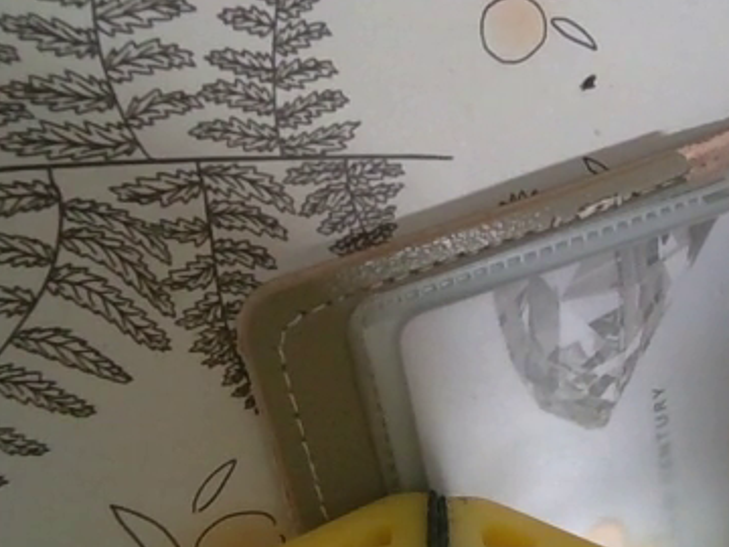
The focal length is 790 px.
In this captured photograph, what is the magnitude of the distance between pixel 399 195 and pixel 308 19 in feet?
0.07

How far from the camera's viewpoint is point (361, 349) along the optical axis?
87mm

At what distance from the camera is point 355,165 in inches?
3.31

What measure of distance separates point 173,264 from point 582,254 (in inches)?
1.82

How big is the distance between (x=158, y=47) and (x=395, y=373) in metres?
0.04

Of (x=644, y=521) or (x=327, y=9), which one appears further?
(x=644, y=521)

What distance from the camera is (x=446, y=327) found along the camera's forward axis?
88 millimetres

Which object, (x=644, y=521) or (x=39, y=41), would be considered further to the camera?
(x=644, y=521)

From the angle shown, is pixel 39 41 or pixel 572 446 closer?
pixel 39 41

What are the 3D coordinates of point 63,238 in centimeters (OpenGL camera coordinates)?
(-2.8, 0.3, -7.6)

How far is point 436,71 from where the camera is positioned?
8.5 centimetres

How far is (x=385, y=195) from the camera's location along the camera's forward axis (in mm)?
86

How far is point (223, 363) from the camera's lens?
0.09 metres

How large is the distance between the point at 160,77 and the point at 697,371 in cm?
7.5

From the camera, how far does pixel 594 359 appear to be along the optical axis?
0.10m

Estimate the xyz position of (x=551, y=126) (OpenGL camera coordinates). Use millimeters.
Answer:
(22, 17, -92)

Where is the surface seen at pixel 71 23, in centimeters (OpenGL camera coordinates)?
(-2.6, 2.2, -7.1)

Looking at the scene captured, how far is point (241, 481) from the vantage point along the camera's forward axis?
0.09m

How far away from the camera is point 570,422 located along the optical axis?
0.10 meters

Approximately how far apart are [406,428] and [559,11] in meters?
0.05

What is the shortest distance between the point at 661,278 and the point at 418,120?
37mm
